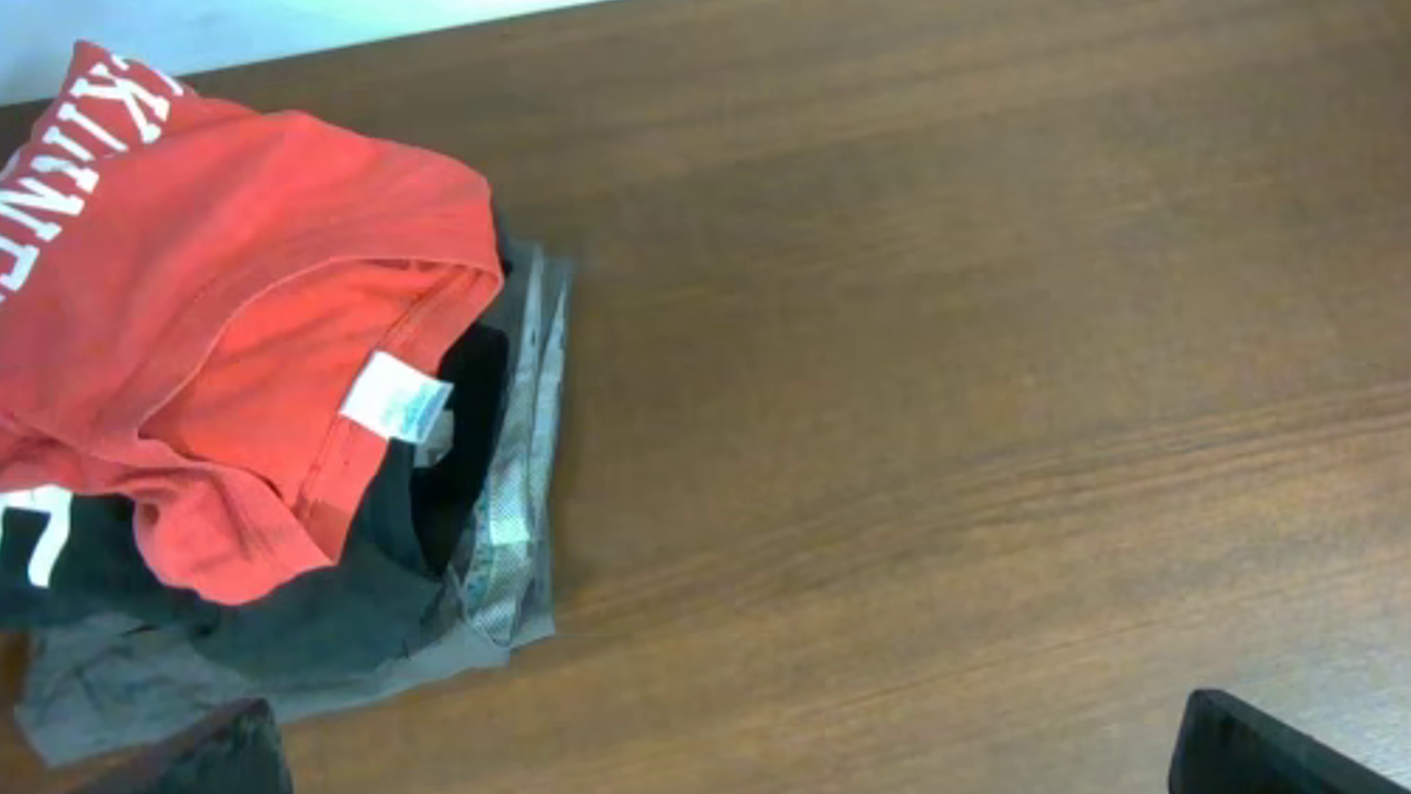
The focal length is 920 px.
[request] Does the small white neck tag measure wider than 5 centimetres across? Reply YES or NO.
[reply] NO.
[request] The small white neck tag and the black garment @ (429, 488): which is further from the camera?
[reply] Looks like the black garment.
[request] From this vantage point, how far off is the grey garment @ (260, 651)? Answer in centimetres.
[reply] The depth is 38 centimetres.
